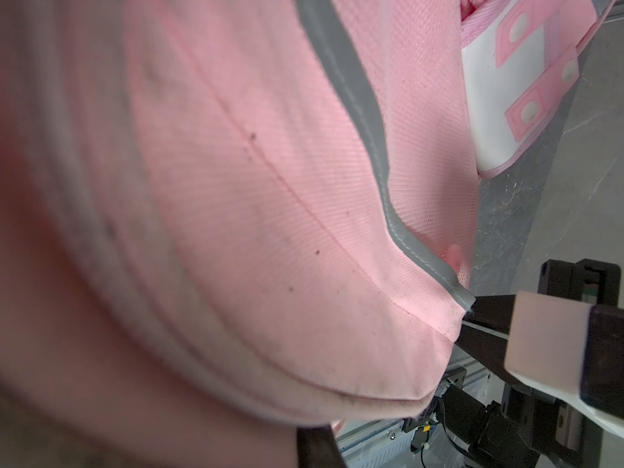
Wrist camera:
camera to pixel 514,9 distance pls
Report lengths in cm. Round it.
18 centimeters
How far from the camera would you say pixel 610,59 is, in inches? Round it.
26 inches
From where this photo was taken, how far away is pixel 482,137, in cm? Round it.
20 centimeters
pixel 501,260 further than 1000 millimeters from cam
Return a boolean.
False
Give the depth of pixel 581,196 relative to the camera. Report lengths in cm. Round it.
67 centimeters
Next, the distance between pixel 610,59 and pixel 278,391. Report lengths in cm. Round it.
96 centimeters
